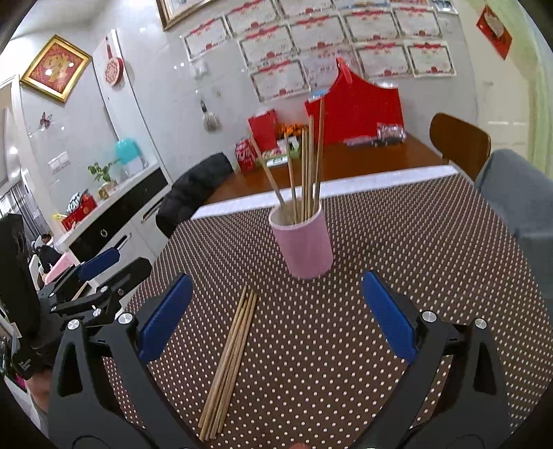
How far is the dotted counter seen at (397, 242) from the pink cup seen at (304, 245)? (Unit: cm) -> 17.3cm.
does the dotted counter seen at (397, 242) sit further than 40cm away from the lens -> No.
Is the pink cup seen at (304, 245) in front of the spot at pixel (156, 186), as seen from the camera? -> Yes.
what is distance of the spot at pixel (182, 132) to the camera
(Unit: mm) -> 1201mm.
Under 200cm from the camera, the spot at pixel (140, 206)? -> Yes.
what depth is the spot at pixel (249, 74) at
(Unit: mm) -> 930mm.
